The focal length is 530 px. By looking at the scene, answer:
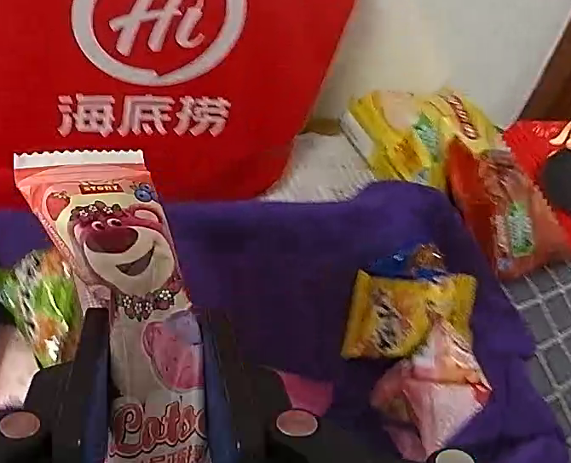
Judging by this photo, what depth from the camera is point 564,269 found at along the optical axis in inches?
18.31

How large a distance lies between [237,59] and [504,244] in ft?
0.846

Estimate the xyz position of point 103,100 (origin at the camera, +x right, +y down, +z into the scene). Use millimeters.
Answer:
(-94, -69, 255)

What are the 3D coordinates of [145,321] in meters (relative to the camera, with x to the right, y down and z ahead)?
(-0.032, 0.021, 0.119)

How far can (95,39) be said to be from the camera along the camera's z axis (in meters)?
0.223

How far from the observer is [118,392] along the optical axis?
0.350ft

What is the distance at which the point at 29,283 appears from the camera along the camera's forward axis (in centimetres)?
22.4

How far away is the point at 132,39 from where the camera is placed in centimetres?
23.1

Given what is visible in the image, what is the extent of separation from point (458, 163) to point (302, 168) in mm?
131

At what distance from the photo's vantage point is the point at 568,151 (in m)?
0.151

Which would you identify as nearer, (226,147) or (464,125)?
(226,147)

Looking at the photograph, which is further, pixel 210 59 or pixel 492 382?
pixel 492 382

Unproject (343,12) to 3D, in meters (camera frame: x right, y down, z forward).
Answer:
(0.037, -0.118, 0.270)

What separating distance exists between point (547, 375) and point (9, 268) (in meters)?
0.389

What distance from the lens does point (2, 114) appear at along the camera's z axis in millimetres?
237

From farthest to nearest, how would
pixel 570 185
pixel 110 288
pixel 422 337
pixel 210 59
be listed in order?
pixel 422 337
pixel 210 59
pixel 570 185
pixel 110 288

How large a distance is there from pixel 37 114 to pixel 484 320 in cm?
31.4

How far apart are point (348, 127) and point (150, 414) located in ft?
1.281

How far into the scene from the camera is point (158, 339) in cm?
11.8

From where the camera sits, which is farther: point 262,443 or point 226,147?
point 226,147

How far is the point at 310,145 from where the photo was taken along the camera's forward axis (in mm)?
457

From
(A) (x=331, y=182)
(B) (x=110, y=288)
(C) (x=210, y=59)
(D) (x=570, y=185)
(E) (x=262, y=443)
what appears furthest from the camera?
(A) (x=331, y=182)

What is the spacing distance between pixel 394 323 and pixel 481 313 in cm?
8.1
